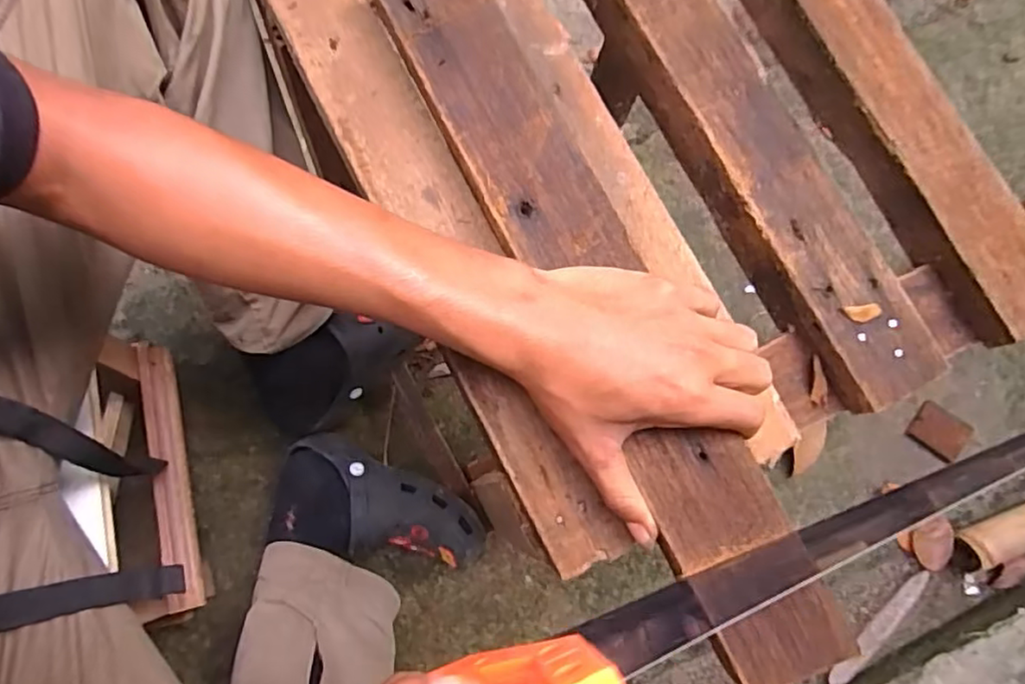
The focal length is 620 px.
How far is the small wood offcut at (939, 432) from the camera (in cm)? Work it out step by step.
Edges: (914, 414), (966, 450)
Actual size ≈ 8.2 cm
Size in pixels = sqrt((966 - 914)^2 + (450 - 414)^2) = 63 px
Depth = focal length * actual size / size in pixels = 620 * 8.2 / 63 = 80.7 cm
